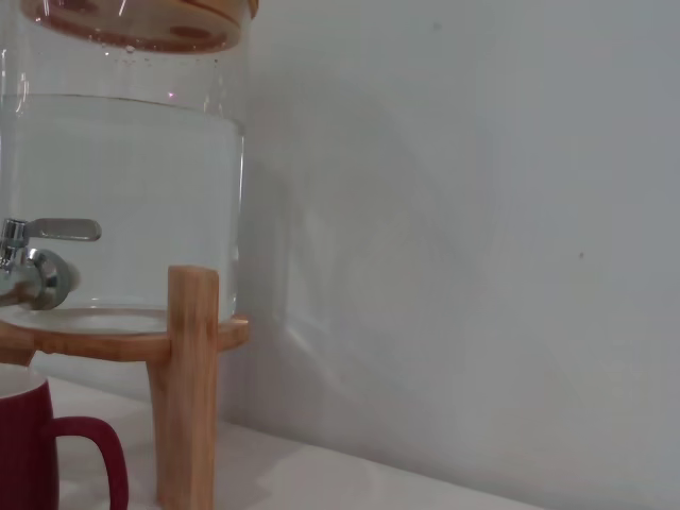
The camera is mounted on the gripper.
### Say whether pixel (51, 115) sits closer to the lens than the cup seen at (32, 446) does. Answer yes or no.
No

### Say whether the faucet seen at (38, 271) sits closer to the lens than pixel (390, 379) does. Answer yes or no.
Yes

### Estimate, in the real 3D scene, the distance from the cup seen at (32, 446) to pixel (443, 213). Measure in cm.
28.1cm

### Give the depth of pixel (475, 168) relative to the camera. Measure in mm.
429mm

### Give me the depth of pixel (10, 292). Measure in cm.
32.9cm

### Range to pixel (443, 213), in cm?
44.2cm

